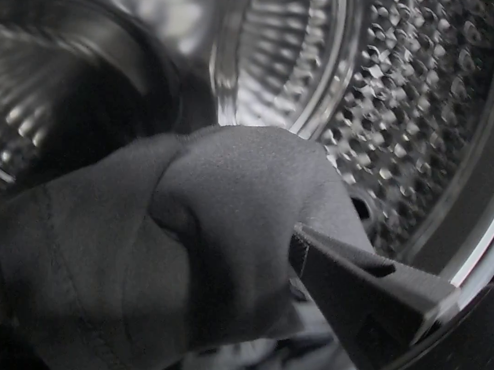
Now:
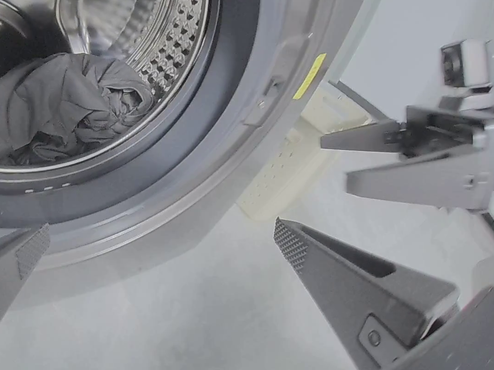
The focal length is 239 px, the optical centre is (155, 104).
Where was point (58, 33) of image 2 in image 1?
[204, 93]
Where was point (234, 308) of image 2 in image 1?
out of view
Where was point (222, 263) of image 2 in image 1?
out of view
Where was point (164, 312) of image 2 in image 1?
out of view
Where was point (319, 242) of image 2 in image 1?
on the gripper
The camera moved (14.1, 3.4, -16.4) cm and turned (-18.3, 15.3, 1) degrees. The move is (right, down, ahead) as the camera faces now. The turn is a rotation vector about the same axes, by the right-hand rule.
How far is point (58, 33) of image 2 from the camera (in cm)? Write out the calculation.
Same point in image 1: (204, 93)
Lens distortion: too large to triangulate
Depth by eye ≈ 36.3 cm
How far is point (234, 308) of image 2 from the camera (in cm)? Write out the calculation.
Same point in image 1: out of view, so can't triangulate
Depth by eye ≈ 41.7 cm
